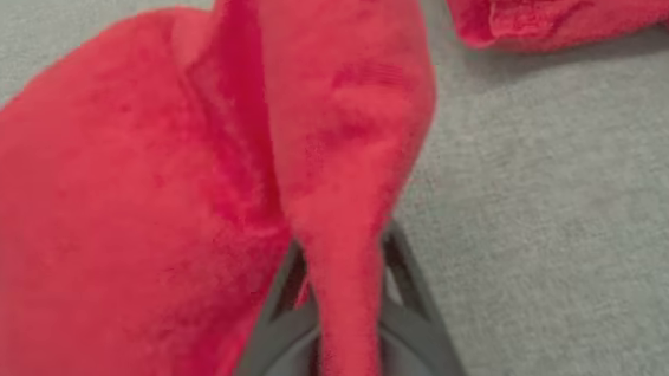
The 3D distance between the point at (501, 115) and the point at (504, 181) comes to 28 mm.
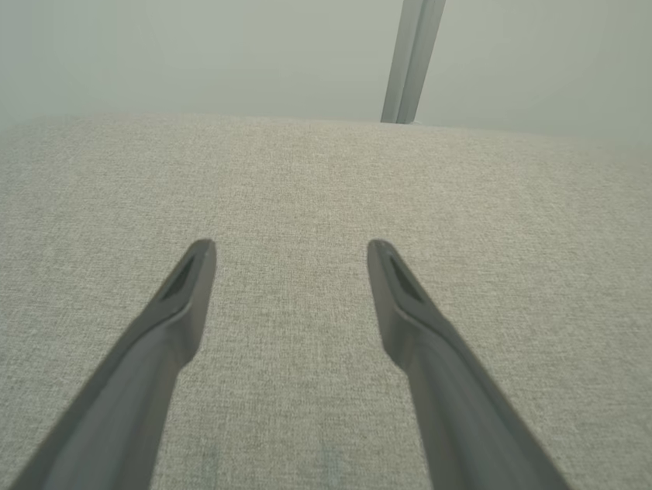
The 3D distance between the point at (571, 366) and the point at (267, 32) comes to 648 mm.
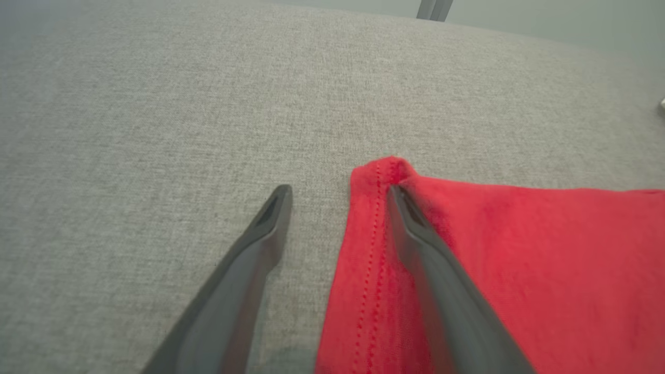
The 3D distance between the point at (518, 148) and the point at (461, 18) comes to 548 mm.
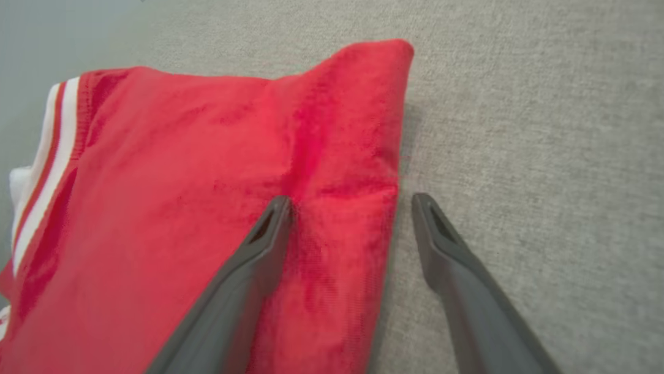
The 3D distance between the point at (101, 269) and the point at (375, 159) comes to 116 mm.
